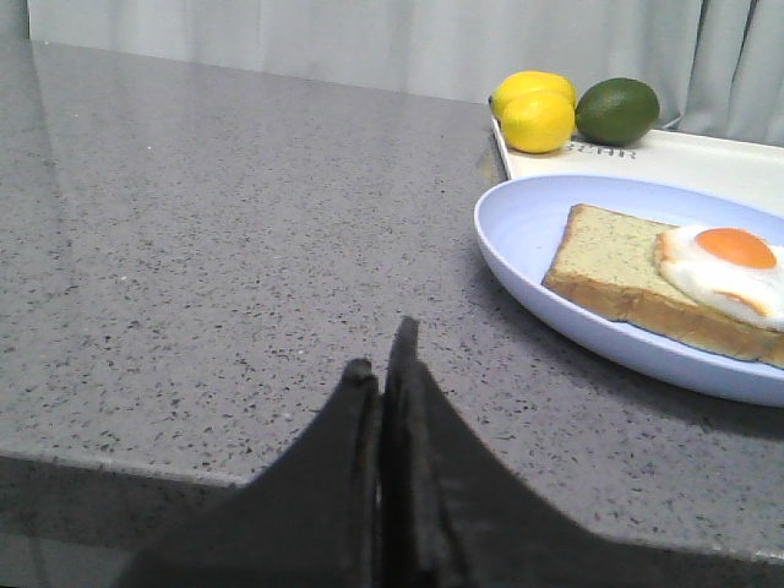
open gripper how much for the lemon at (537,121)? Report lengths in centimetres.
6.6 centimetres
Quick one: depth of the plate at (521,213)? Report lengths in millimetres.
379 millimetres
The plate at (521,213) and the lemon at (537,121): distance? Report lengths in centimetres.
18.3 centimetres
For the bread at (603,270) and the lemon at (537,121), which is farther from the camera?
the lemon
